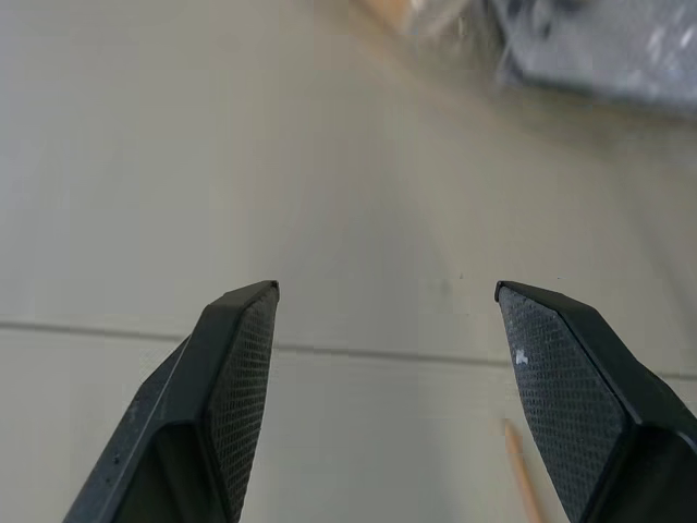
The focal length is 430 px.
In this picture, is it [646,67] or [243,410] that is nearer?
[243,410]

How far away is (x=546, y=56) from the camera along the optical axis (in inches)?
10.77

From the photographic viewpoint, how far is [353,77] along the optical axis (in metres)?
0.262

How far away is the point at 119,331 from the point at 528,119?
0.859ft

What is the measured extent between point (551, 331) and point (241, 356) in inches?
2.19

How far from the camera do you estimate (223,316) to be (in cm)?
7.6

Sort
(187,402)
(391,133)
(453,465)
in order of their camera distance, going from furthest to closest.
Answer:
(391,133)
(453,465)
(187,402)

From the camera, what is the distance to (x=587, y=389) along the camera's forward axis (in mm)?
66

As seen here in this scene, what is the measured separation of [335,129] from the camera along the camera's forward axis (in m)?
0.243

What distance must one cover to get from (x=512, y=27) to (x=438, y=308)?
0.642 ft

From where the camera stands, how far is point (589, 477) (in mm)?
65

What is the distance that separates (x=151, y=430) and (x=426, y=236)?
7.23 inches

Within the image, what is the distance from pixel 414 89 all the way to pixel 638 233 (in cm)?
16.2

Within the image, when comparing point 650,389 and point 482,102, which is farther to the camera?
point 482,102

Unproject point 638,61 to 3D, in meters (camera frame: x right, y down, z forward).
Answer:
(0.210, -0.146, 0.306)

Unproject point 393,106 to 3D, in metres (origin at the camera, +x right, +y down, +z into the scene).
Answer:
(0.028, -0.095, 0.260)

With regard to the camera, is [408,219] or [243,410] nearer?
[243,410]

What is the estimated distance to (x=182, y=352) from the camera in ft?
0.228

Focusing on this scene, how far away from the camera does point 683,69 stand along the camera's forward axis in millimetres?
318

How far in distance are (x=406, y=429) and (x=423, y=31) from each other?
0.720 feet

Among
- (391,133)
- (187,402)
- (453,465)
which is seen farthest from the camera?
(391,133)

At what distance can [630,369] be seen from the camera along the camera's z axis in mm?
64

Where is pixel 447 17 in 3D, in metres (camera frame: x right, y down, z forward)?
(0.059, -0.146, 0.252)
